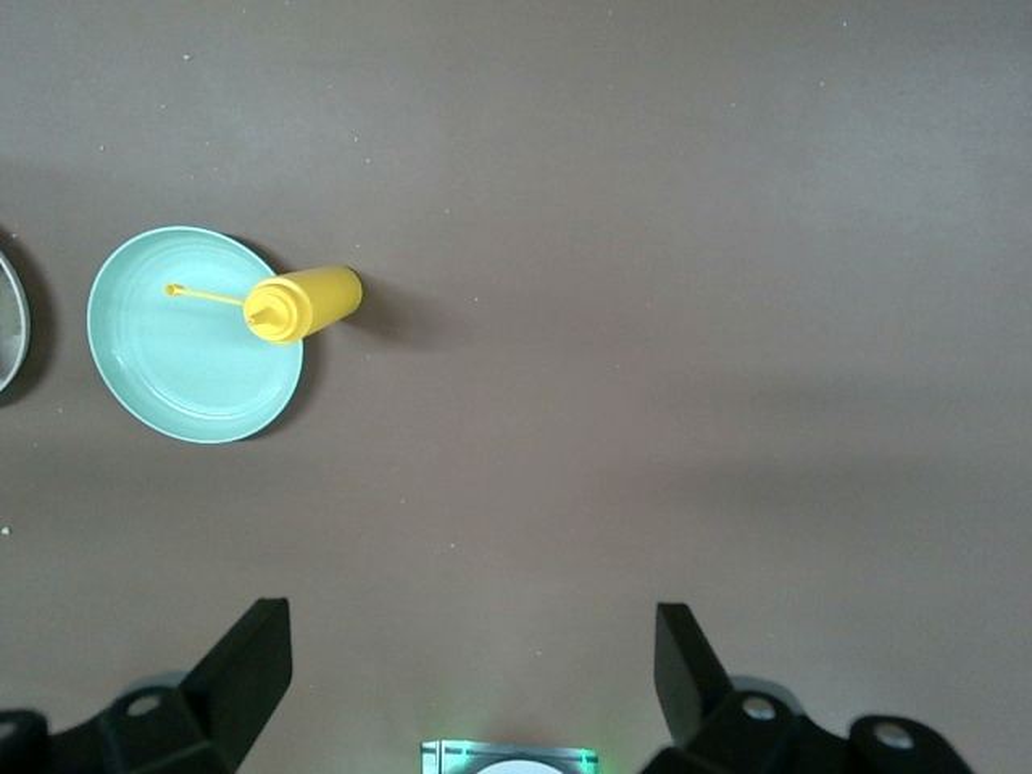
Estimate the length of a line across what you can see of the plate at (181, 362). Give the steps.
Real size ≈ 19.8 cm
Edge pixels: (148, 233), (235, 439)
Apparent size = √((235 − 148)² + (439 − 233)²) = 224 px
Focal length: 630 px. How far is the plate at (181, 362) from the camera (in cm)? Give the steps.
Distance from the camera = focal length × real size ÷ apparent size = 630 × 19.8 ÷ 224 = 55.7 cm
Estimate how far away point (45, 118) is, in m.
0.54
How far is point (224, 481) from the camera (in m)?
0.62
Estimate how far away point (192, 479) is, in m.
0.62
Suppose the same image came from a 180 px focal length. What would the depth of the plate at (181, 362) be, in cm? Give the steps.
Distance from the camera = focal length × real size ÷ apparent size = 180 × 19.8 ÷ 224 = 15.9 cm
